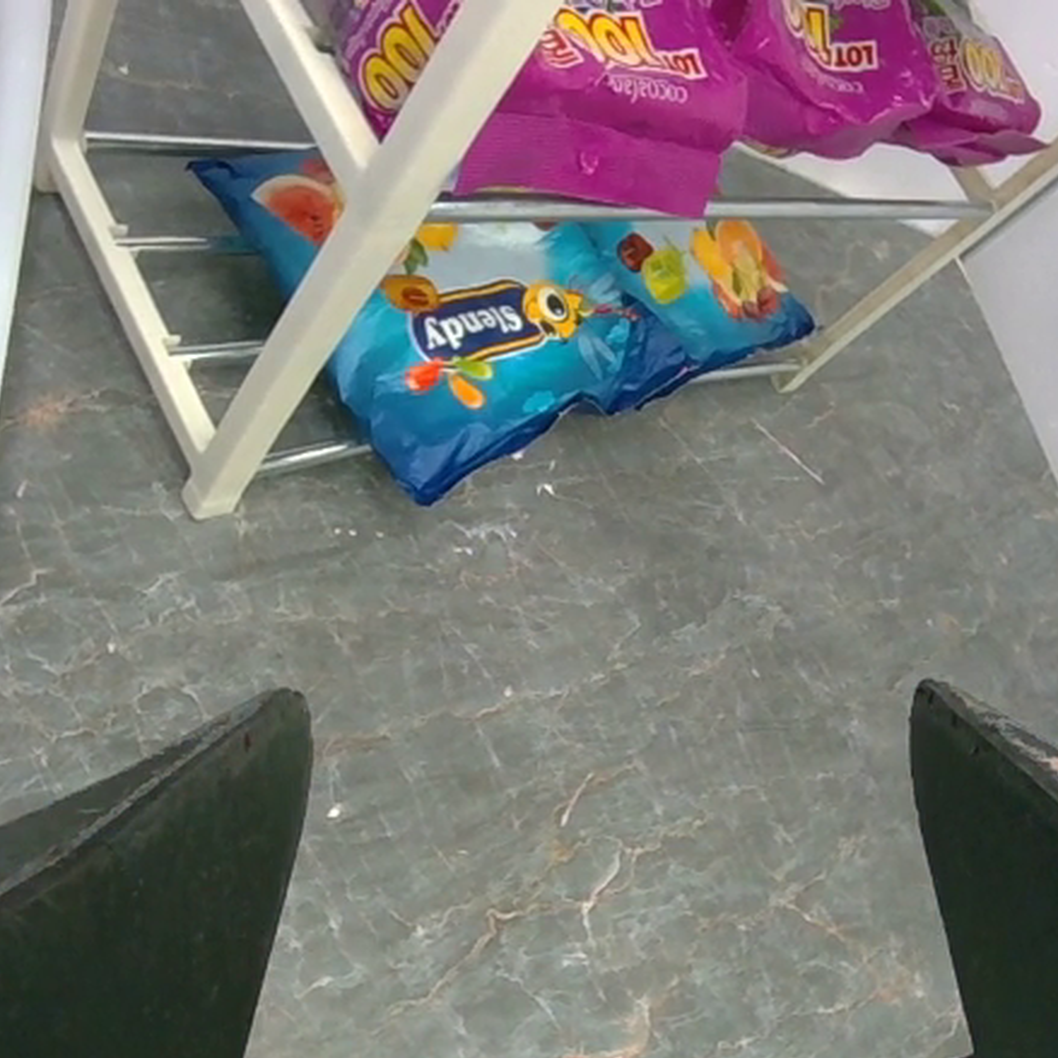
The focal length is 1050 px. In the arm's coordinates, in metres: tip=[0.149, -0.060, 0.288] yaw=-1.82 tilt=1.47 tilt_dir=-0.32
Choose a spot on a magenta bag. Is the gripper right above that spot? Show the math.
Magenta bag: at (832, 54)
Where the gripper would land: (134, 1016)
Gap right in the picture ≈ 0.138 m
Gap up in the picture ≈ 0.353 m
Picture right, in the arm's axes = (cos(yaw), sin(yaw)) = (cos(-1.82), sin(-1.82)) = (-0.247, -0.969)
Picture up, in the arm's axes = (-sin(yaw), cos(yaw)) = (0.969, -0.247)
Move = gap right × picture right + gap up × picture up = 0.138 × (-0.247, -0.969) + 0.353 × (0.969, -0.247) = (0.308, -0.221) m
New position = tip + move = (0.149, -0.060) + (0.308, -0.221) = (0.457, -0.281) m
Length of the move = √(0.308² + (-0.221)²) = 0.379 m
Lined up (within 0.02 m)? 0.379 ≥ 0.02, so no
